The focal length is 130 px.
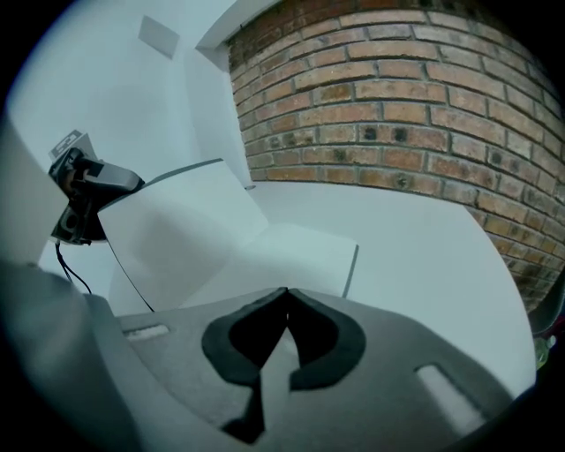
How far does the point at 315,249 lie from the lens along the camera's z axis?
17.0 centimetres

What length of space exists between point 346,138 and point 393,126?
0.417 ft

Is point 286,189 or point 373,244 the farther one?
point 286,189

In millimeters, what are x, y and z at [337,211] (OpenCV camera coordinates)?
(104, -23, 251)

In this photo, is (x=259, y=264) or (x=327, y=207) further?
(x=327, y=207)

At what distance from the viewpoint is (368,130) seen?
0.894 feet

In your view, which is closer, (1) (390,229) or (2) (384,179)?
(1) (390,229)

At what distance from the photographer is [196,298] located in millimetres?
126

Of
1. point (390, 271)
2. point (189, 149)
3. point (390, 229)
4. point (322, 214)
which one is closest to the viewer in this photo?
point (390, 271)

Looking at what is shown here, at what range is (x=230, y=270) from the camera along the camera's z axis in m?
0.158

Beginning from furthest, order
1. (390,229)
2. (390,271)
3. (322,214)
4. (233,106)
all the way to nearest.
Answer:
(233,106) > (322,214) > (390,229) > (390,271)

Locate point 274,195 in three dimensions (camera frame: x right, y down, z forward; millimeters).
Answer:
(-31, -81, 388)

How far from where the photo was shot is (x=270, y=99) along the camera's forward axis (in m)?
0.370

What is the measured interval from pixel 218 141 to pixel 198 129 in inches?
3.74

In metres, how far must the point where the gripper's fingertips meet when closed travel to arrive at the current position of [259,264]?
0.060

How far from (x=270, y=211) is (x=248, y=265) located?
15.3 cm

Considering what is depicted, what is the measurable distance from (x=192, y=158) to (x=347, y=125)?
1.733 feet

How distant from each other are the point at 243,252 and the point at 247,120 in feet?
1.821

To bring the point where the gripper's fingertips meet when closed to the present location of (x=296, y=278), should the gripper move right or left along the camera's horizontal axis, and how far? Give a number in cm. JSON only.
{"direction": "right", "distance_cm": 1.9}

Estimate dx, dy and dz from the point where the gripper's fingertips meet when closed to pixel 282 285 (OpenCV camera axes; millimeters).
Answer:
(4, 11, 25)

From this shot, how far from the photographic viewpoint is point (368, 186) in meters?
0.346

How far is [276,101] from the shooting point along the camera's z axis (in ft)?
1.193

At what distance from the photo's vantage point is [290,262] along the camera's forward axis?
158 mm

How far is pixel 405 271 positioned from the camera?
0.375 ft

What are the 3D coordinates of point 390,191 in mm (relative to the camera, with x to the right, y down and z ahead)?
(293, -89, 310)

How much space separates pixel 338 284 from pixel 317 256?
4.5 cm
